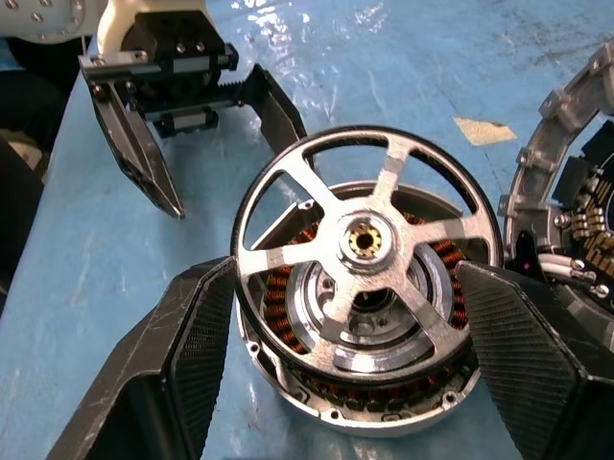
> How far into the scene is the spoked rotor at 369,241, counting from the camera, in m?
around 0.119 metres
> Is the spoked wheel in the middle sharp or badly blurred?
Fairly sharp
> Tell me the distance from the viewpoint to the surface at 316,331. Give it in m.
around 0.125 metres
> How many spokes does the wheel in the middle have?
Six
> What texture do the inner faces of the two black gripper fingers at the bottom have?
They are covered in fine ridges.
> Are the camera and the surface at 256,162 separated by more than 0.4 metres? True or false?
false
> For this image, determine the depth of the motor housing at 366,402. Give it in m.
around 0.119 metres
